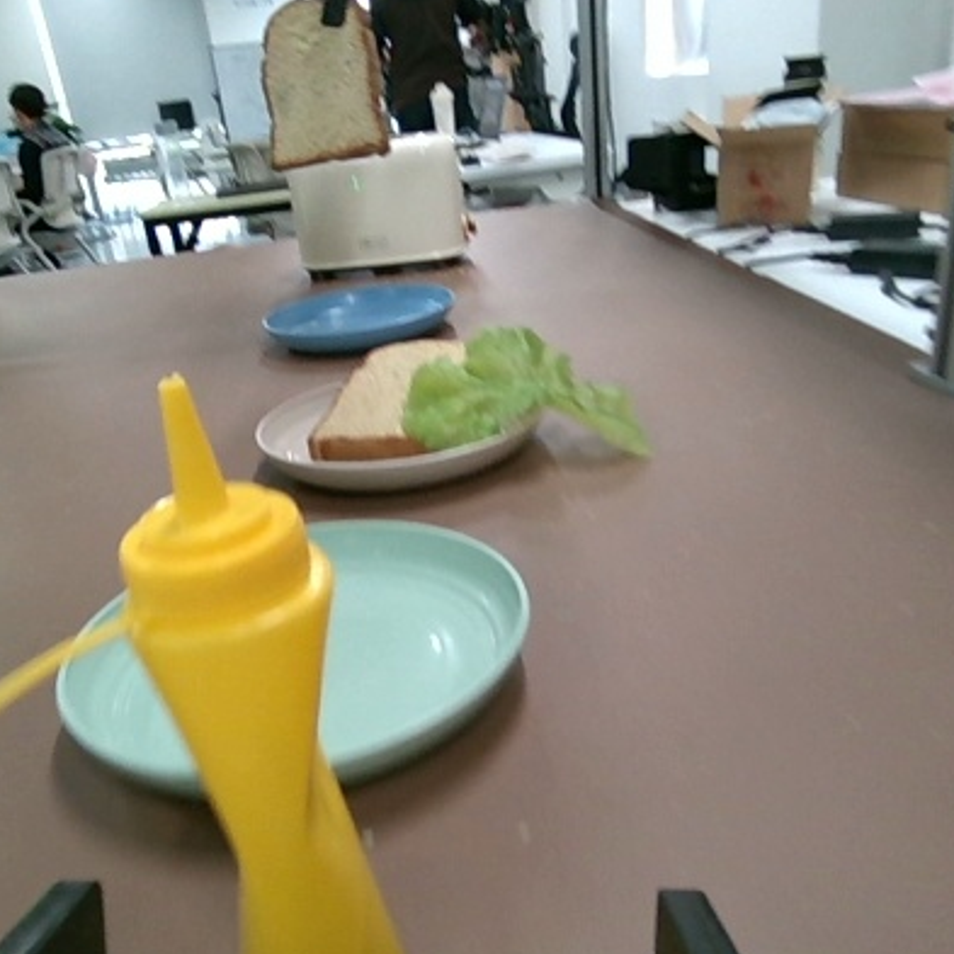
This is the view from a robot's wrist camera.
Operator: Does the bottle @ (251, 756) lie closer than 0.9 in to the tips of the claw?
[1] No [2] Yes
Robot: 1
